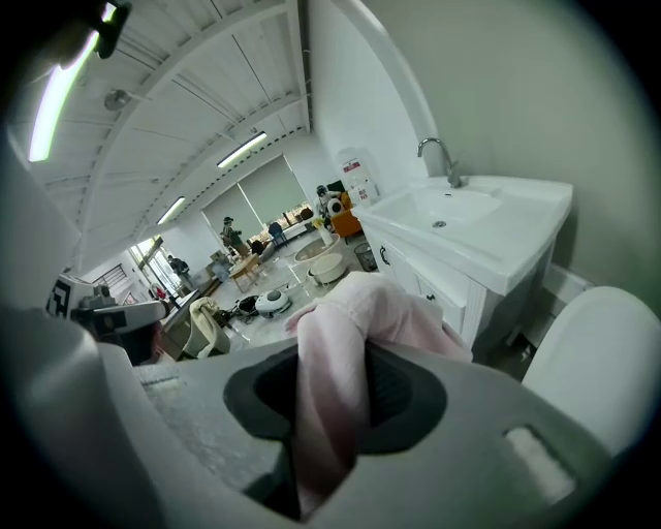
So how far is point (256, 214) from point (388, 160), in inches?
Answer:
I'd say 188 inches.
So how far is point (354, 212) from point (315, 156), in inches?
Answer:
I'd say 172 inches.
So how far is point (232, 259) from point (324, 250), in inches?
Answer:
I'd say 101 inches.
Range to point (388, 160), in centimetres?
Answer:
Point (388, 160) sits about 121 centimetres away.
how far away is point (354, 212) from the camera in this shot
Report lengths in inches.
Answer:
That's 40 inches.
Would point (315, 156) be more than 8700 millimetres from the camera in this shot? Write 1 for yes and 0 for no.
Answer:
0
